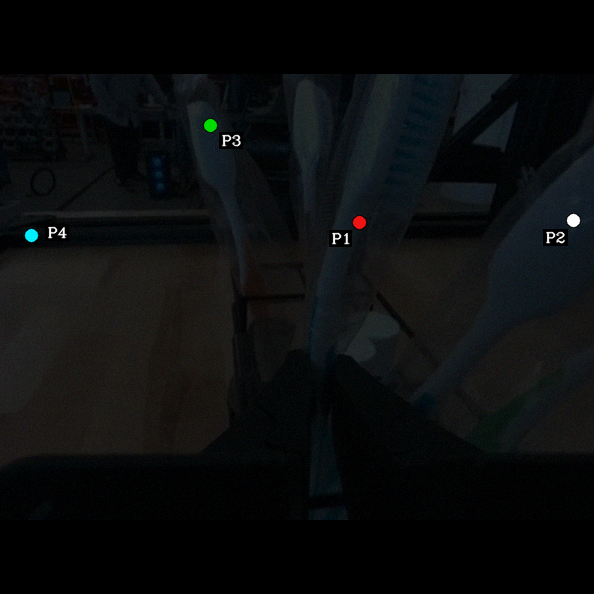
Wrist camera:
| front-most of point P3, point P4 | point P3 |
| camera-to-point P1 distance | 10.0 cm |
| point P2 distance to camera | 8.7 cm |
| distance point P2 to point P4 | 62.9 cm |
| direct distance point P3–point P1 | 7.6 cm |
